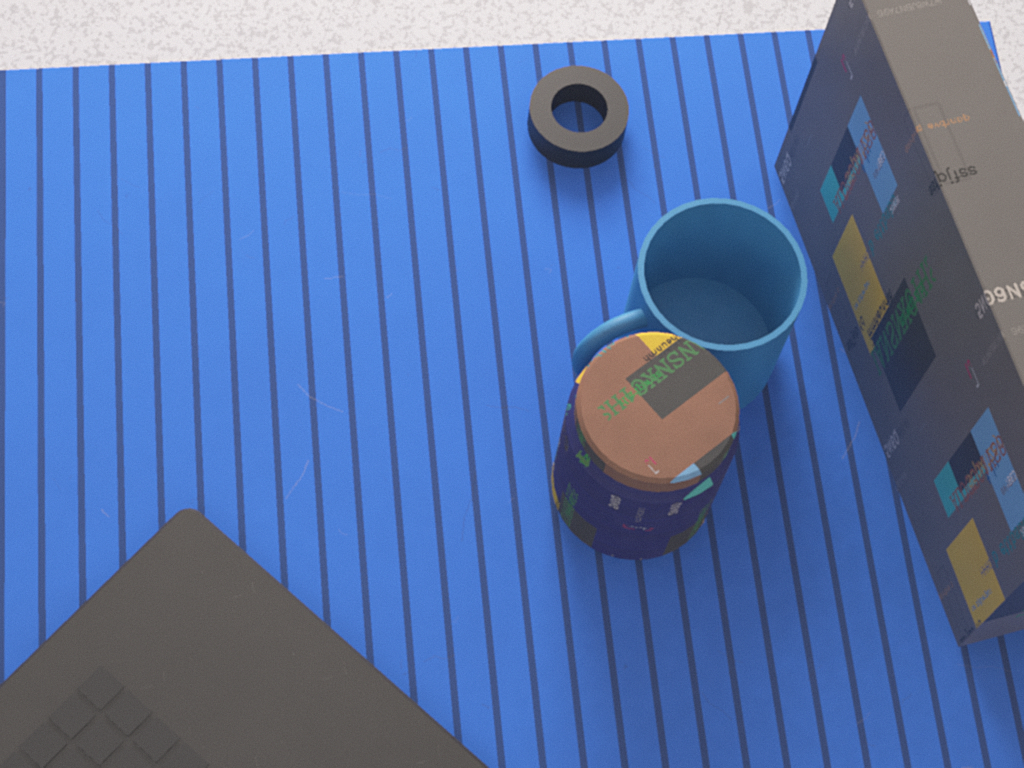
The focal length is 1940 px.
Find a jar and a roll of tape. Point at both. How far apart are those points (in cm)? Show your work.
Jar: pixel (645, 445), depth ≈ 90.5 cm
Roll of tape: pixel (583, 91), depth ≈ 109.7 cm
Gap across the image ≈ 19.5 cm
Depth gap = 109.7 - 90.5 = 19.2 cm
Distance = √(gap across the image² + depth gap²) = √(19.5² + 19.2²) = 27.4 cm
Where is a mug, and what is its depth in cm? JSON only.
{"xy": [714, 289], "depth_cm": 106.0}
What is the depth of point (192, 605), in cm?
96.2
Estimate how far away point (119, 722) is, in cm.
93.5
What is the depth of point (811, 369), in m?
1.049
